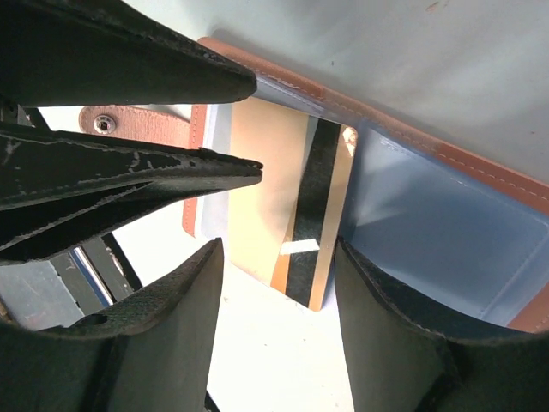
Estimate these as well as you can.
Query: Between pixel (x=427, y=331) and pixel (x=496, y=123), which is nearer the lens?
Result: pixel (x=427, y=331)
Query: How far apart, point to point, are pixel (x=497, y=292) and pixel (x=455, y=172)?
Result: approx. 0.046 meters
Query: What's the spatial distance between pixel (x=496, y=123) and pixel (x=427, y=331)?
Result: approx. 0.073 meters
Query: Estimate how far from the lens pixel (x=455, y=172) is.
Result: approx. 0.118 meters
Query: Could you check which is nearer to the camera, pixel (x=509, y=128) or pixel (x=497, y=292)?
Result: pixel (x=509, y=128)
